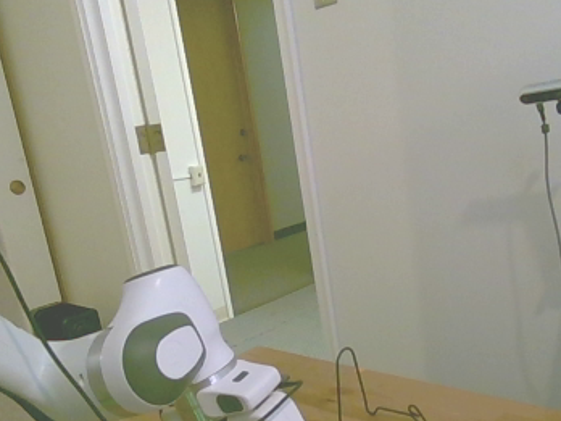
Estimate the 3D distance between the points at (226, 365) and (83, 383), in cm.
15.6
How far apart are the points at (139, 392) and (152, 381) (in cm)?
1.6
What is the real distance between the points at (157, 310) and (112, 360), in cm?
7.4
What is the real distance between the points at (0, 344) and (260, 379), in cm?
25.8
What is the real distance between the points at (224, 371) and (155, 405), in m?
0.108
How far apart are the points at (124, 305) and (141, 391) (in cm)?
10.3
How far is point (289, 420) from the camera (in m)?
0.703
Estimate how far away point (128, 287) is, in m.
0.681
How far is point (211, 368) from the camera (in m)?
0.706
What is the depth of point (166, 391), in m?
0.620
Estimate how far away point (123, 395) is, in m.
0.608
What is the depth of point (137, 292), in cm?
66.9
